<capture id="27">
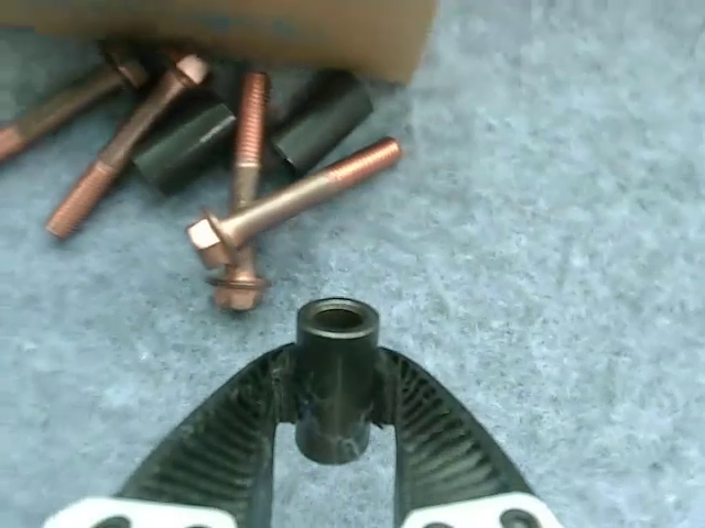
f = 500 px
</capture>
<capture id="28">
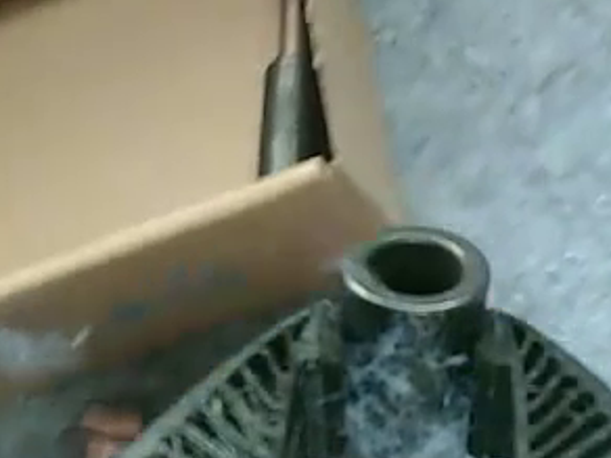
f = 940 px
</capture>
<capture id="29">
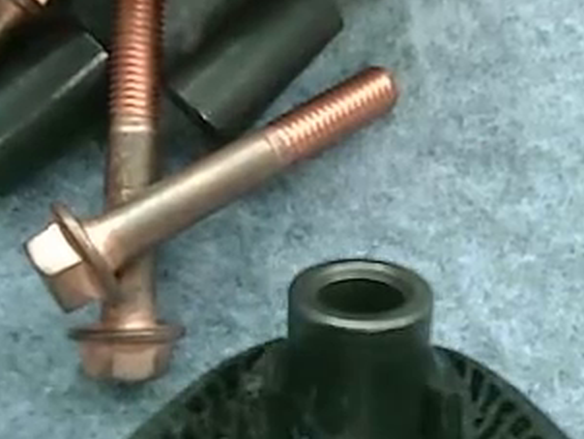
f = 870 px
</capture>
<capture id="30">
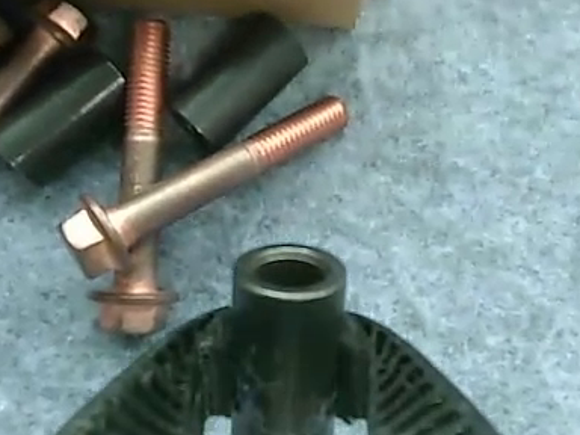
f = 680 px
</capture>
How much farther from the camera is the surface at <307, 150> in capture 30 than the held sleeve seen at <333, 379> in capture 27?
7.2 centimetres.

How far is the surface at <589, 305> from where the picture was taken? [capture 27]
17.0 centimetres.

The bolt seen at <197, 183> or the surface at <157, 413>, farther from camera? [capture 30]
The bolt seen at <197, 183>.

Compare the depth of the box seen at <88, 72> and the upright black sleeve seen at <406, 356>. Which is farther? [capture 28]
The box.

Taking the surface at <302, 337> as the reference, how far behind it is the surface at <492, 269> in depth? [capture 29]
6.1 centimetres.

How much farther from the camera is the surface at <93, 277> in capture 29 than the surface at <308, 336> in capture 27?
4.5 centimetres.

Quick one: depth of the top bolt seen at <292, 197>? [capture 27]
15.4 centimetres.

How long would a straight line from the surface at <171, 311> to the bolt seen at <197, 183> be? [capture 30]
3.5 centimetres.

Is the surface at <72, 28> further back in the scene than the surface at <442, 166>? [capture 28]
Yes.

